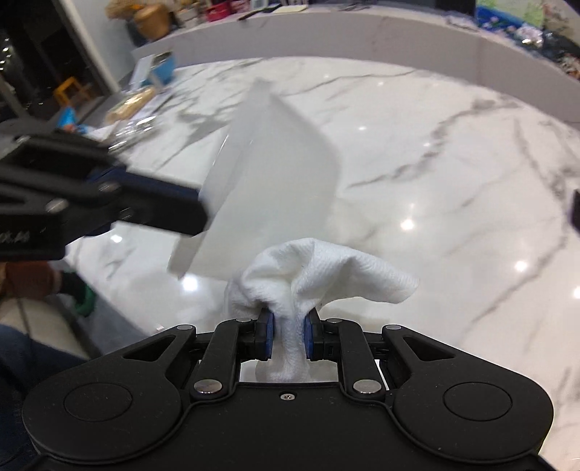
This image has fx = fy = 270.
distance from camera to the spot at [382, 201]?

11.1 in

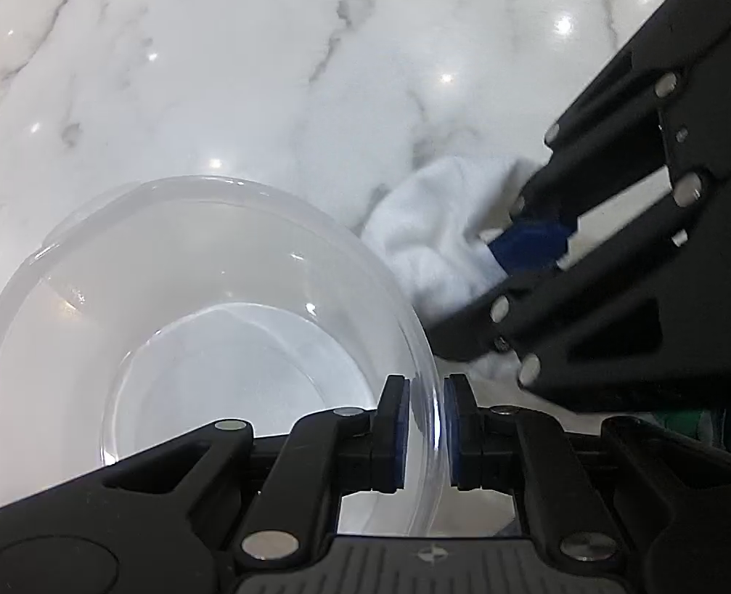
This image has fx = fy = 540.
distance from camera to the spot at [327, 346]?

8.5 in

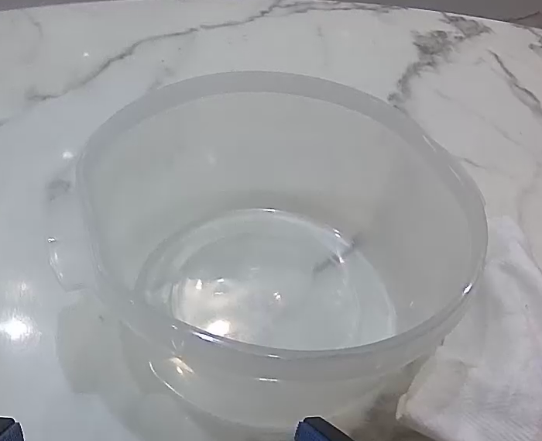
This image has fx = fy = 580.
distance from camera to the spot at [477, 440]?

8.6 in

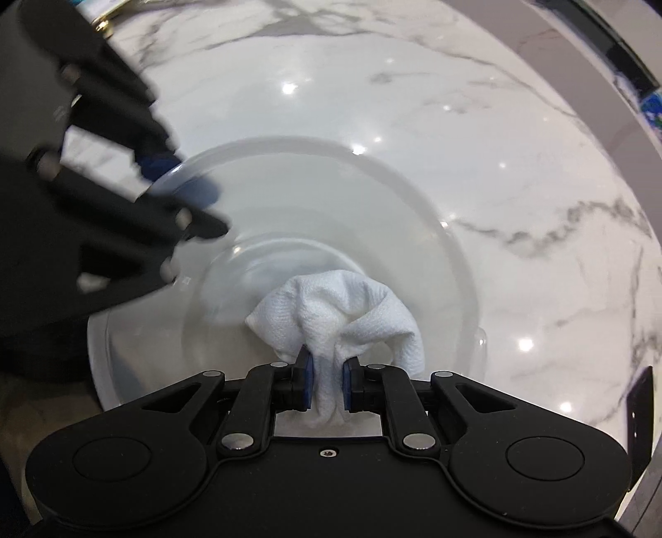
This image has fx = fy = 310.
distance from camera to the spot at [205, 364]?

7.0 in

